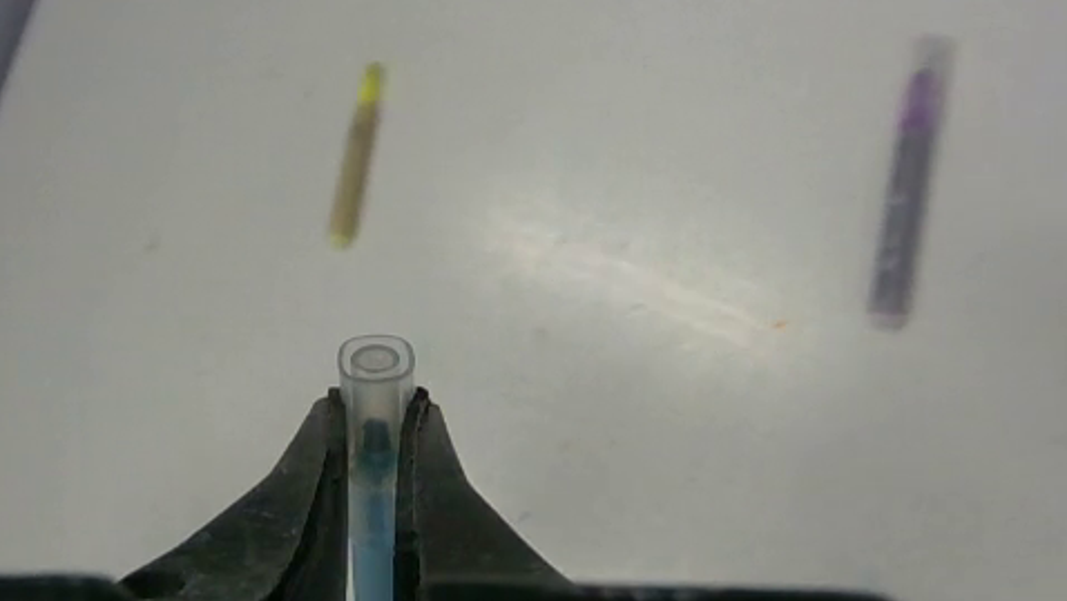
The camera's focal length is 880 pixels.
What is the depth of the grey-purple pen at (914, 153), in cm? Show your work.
Real size ≈ 12.0 cm
Edges: (886, 324), (935, 36)
Size in pixels = sqrt((935 - 886)^2 + (324 - 36)^2) = 292 px
Distance = focal length * real size / size in pixels = 880 * 12.0 / 292 = 36.2 cm
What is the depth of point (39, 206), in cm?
64.2
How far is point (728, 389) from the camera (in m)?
0.378
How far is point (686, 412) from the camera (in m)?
0.386
